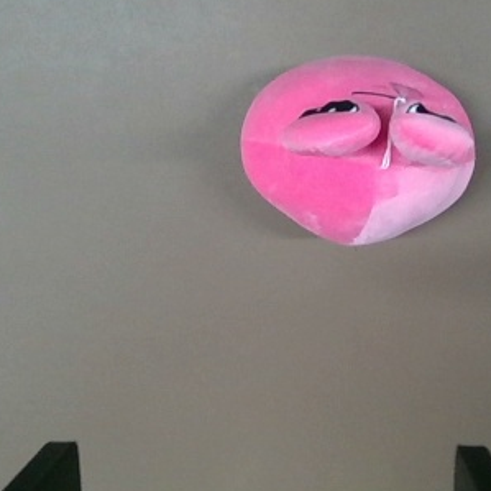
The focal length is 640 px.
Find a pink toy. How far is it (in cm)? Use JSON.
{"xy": [357, 143], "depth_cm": 38.7}
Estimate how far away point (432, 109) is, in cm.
44.5
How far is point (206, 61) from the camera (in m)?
0.541
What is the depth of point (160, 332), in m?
0.612
